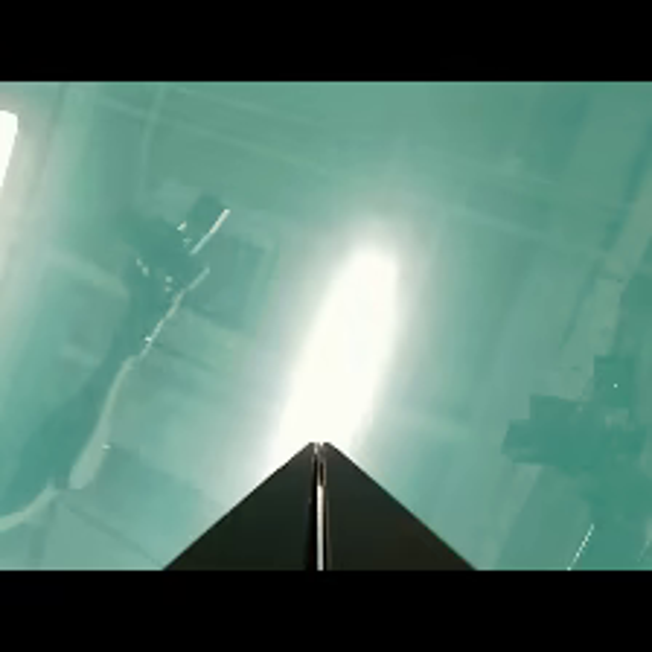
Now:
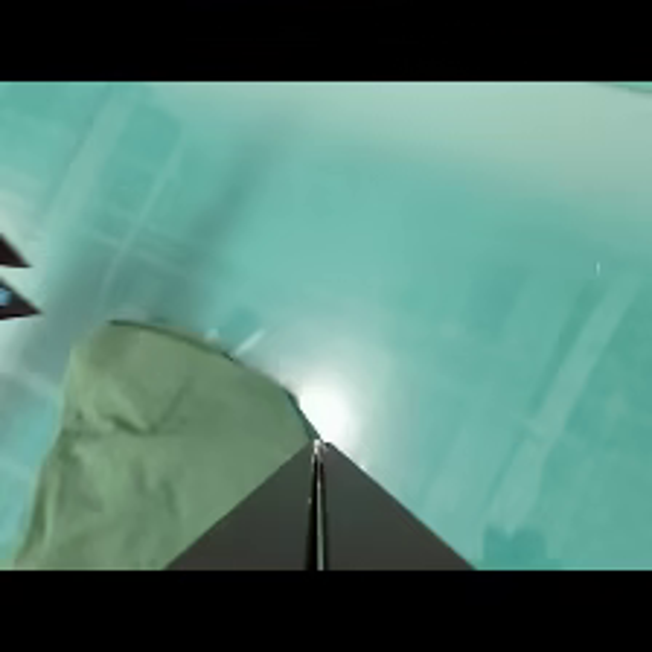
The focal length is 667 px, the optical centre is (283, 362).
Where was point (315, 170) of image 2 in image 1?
out of view
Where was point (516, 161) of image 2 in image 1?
out of view
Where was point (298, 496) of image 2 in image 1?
on the gripper
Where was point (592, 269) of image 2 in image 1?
out of view
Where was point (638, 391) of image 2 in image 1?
out of view
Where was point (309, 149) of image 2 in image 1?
out of view
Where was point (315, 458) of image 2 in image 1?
on the gripper
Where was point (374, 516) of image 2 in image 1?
on the gripper
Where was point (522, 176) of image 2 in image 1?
out of view
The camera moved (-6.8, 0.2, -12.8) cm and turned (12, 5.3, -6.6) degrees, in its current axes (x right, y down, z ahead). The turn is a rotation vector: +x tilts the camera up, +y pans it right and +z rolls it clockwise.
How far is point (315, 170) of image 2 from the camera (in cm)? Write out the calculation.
Same point in image 1: out of view, so can't triangulate
Depth ~ 59.8 cm
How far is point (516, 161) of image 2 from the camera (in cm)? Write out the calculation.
Same point in image 1: out of view, so can't triangulate
Depth ~ 56.2 cm
